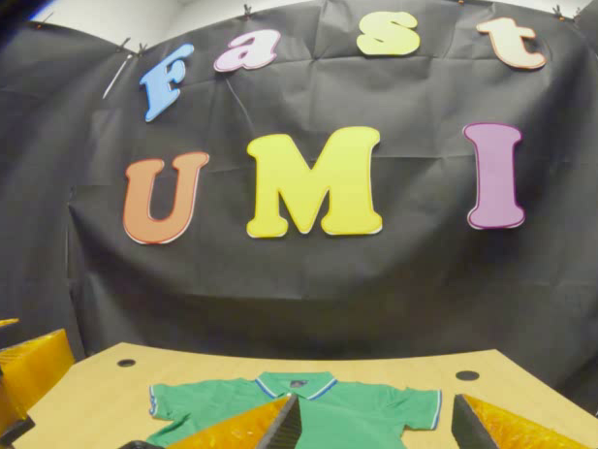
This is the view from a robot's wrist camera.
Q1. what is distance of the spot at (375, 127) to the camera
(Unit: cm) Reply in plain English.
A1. From the lens, the spot at (375, 127) is about 75.3 centimetres away.

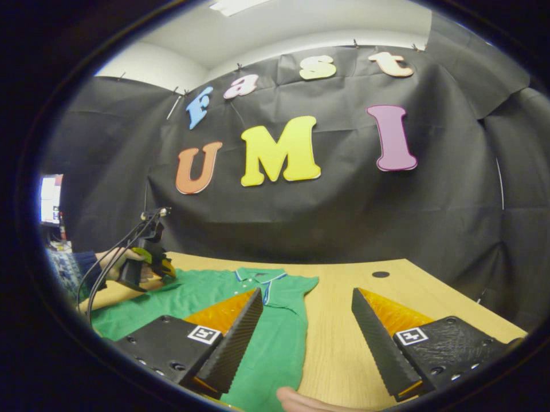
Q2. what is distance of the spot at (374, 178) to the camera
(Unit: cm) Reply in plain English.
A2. From the lens, the spot at (374, 178) is about 55.6 centimetres away.

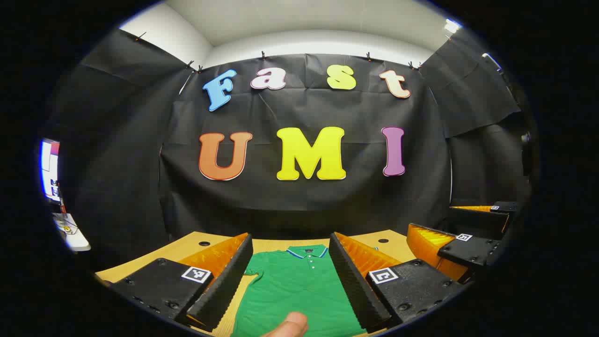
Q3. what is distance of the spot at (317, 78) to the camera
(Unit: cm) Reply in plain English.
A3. From the lens, the spot at (317, 78) is about 70.5 centimetres away.

